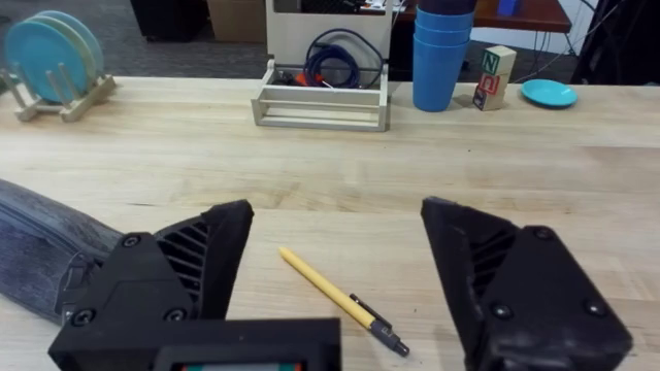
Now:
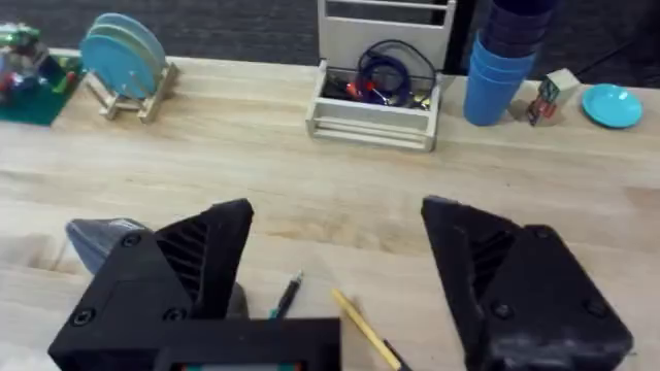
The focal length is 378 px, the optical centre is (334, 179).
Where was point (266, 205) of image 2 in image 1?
[203, 180]
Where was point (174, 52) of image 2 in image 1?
hidden
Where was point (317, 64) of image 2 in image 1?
hidden
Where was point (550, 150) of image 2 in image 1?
[502, 125]
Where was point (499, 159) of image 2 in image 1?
[455, 133]
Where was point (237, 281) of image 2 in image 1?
hidden
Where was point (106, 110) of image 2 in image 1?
[22, 110]
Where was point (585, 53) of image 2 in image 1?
hidden
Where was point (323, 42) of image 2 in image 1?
[271, 39]
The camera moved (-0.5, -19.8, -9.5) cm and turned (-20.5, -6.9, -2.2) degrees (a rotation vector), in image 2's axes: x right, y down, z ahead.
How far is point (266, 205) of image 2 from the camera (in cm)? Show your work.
Same point in image 1: (203, 180)
Lens distortion: small
With the camera's turn undone = (203, 180) rotated by (20.5, 6.9, 2.2) degrees = (248, 37)
Parallax in y = 37 - 205 = -168 px
Pixels from centre = 37 - 179 = -142 px
Depth = (focal length * move down - pixels from centre * move ahead) / parallax = (378 * (-19.8) - (-142) * (-9.5)) / (-168) = (-7484.4 - 1349) / (-168) = -8833.4 / (-168) = 52.6 cm
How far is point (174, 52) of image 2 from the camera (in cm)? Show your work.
Same point in image 1: hidden, so can't triangulate
Estimated depth ~ 202.3 cm
